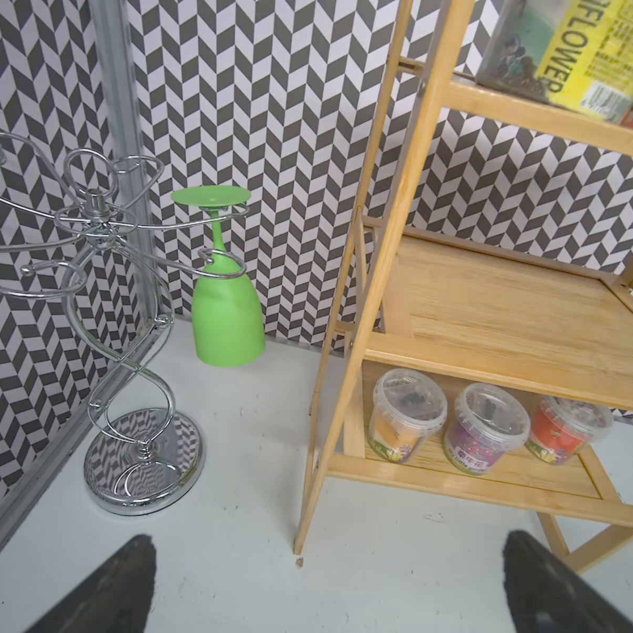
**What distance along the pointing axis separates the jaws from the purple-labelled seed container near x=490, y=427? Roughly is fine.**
Approx. 20 centimeters.

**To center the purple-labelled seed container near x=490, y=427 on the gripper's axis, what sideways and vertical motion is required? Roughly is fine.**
Right 17 centimeters, down 13 centimeters.

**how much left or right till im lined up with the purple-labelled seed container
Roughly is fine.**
Right 17 centimeters.

